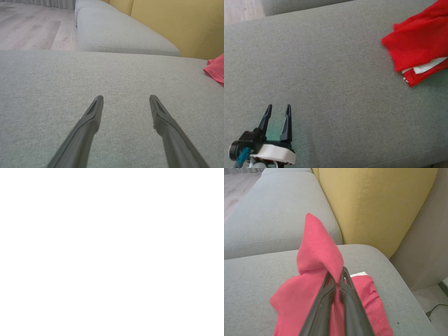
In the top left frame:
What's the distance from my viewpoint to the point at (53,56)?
30.0 centimetres.
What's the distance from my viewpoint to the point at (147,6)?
108.6 centimetres.
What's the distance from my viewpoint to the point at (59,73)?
23.4 centimetres.
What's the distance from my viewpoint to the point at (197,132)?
16.0 centimetres.
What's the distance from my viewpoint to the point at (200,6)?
57.6 centimetres.
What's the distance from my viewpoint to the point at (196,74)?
30.9 centimetres.
